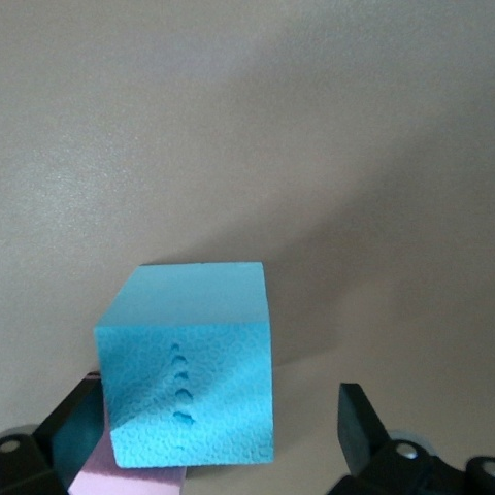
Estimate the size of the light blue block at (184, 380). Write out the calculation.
Actual size ~ 8.1 cm
Opposite edges: (180, 265), (187, 465)
Size in the image = sqrt((187 - 180)**2 + (465 - 265)**2) = 200 px
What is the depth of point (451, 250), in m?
0.188
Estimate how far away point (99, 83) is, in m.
0.167
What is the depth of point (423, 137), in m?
0.174
